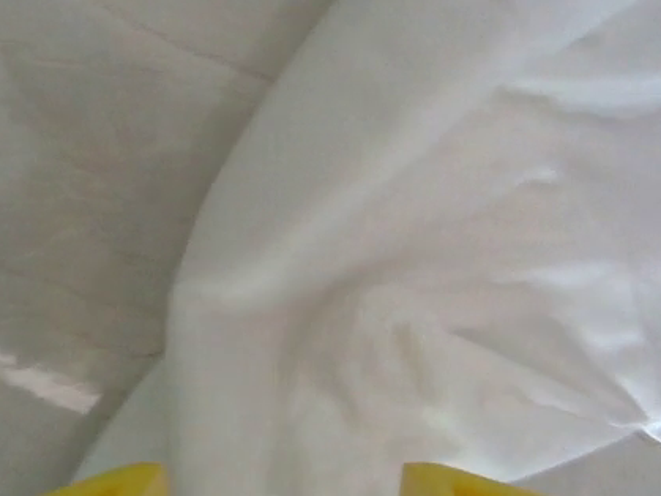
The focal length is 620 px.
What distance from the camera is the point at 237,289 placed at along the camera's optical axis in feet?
0.464

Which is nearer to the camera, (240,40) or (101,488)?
(101,488)

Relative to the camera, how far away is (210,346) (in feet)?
0.465

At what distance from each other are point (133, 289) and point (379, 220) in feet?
0.199

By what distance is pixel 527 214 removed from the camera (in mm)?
168

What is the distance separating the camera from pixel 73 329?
13.5 cm

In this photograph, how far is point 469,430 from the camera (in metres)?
0.173

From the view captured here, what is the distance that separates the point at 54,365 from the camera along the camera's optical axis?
5.33 inches

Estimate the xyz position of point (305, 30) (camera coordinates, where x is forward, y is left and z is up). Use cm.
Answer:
(14.0, 0.6, 4.9)

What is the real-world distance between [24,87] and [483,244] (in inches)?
4.54

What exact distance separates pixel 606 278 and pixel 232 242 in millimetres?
109

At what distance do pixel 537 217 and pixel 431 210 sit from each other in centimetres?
3.2

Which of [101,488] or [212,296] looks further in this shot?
[212,296]

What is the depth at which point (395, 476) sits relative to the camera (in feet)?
0.559

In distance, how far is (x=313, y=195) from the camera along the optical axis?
0.143 m

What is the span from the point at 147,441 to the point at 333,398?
4.8 cm

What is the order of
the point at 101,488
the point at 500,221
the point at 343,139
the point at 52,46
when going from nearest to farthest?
the point at 101,488
the point at 52,46
the point at 343,139
the point at 500,221

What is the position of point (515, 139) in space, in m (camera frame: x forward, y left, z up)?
(0.162, -0.047, 0.027)

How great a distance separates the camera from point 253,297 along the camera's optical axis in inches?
5.68

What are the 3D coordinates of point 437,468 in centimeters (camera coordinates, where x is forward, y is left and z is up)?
(8.6, -1.5, -3.0)

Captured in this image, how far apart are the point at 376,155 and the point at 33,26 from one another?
3.09 inches

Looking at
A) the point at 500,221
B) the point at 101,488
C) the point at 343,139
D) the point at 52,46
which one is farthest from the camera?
the point at 500,221

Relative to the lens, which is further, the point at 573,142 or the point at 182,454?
the point at 573,142
